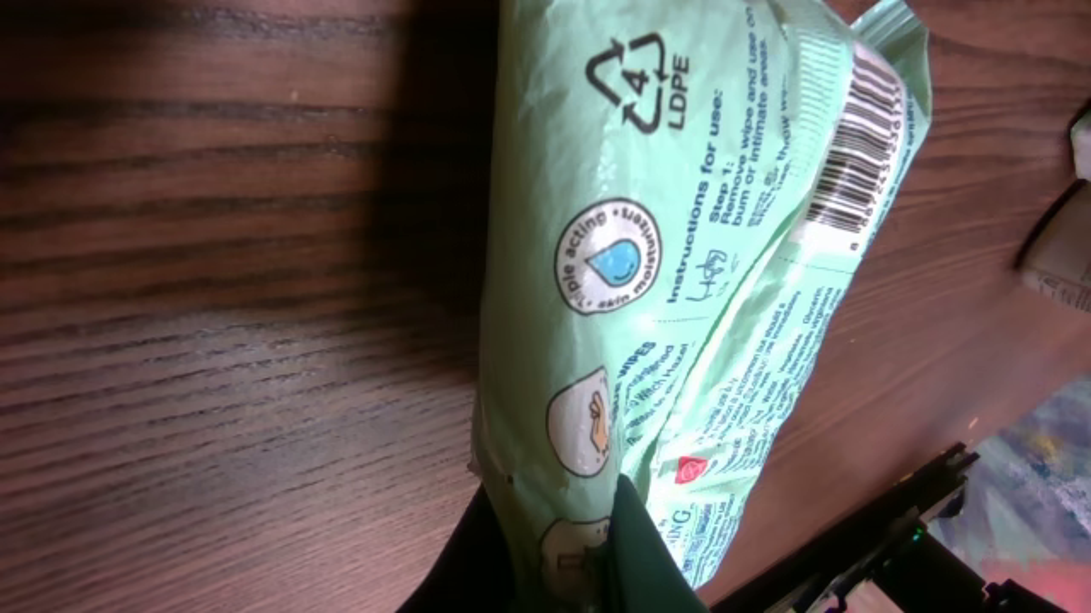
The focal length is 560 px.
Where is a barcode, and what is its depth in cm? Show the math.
Location: (858, 169)
Edges: (838, 229), (887, 68)
Size in pixels = √((887 − 838)² + (229 − 68)²) = 168 px
True size ≈ 2.1 cm
Distance from the camera = focal length × true size / size in pixels = 560 × 2.1 / 168 = 7.0 cm
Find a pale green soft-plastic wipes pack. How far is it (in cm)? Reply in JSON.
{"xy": [713, 120], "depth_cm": 5.7}
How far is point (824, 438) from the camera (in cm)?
28.0
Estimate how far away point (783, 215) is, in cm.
7.0
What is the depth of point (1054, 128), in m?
0.200
